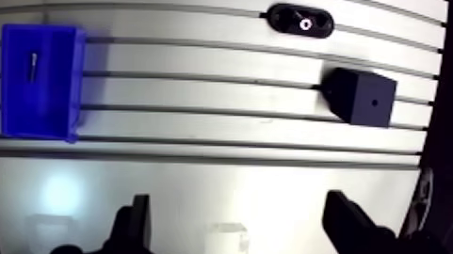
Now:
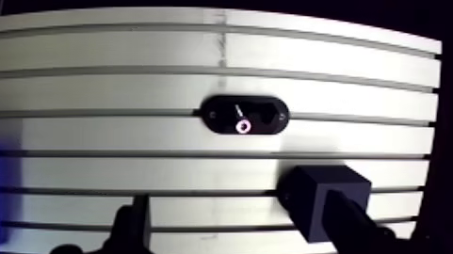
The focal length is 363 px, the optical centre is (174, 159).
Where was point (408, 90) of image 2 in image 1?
[423, 21]
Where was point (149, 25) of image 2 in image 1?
out of view
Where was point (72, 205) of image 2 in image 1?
[152, 87]
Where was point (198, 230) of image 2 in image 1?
[257, 114]
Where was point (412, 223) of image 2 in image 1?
[424, 133]
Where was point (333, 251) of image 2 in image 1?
[362, 147]
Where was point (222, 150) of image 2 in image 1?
[281, 47]
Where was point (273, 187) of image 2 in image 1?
[319, 83]
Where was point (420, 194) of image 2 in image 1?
[430, 108]
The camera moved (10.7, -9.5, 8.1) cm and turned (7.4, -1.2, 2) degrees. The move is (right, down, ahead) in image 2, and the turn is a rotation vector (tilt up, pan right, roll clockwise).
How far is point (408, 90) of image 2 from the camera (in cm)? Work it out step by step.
Same point in image 1: (423, 21)
Lens distortion: too large to triangulate
Depth by eye ≈ 41.9 cm
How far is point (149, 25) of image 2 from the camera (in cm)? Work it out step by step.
Same point in image 1: out of view, so can't triangulate
Depth by eye ≈ 39.6 cm
